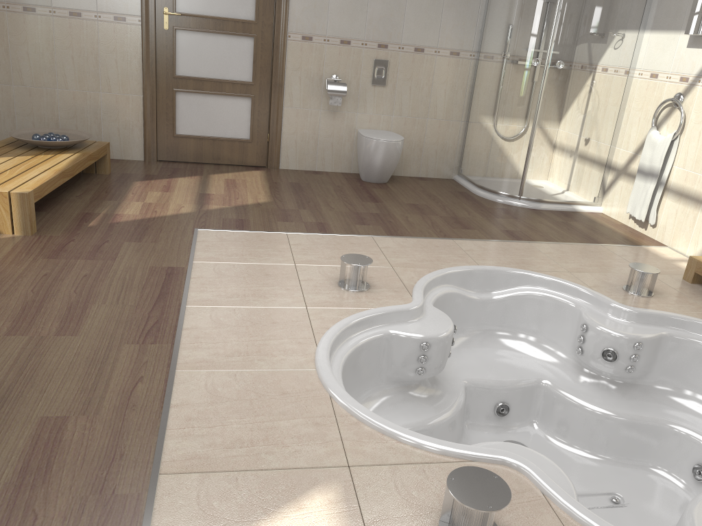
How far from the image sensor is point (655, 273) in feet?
9.93

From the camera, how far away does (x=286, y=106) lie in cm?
487

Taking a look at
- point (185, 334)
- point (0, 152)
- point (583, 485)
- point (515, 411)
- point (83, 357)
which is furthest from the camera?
point (0, 152)

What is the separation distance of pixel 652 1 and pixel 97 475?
449 centimetres

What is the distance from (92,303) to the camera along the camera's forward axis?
7.84ft

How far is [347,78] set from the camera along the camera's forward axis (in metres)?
4.88

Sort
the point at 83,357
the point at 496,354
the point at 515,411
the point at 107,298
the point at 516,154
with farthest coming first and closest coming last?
1. the point at 516,154
2. the point at 496,354
3. the point at 515,411
4. the point at 107,298
5. the point at 83,357

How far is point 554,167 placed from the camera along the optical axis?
453cm

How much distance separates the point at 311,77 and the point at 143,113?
1.33m

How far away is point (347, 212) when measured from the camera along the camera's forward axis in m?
3.99

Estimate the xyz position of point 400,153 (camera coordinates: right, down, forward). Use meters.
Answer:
(0.39, -0.85, 4.75)

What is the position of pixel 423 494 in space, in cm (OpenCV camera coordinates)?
(19, 60, 156)

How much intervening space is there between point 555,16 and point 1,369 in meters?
3.96

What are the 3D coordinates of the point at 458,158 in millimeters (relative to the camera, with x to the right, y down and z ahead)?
(934, -910, 5291)

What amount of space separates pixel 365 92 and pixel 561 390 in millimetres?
2989

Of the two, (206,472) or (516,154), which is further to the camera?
(516,154)

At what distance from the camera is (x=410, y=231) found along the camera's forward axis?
374 centimetres

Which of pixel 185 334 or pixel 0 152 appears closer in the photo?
pixel 185 334

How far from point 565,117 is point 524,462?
3331 mm

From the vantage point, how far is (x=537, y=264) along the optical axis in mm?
3392

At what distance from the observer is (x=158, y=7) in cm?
446

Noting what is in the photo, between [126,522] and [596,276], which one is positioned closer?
[126,522]

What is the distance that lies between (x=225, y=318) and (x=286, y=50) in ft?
9.78
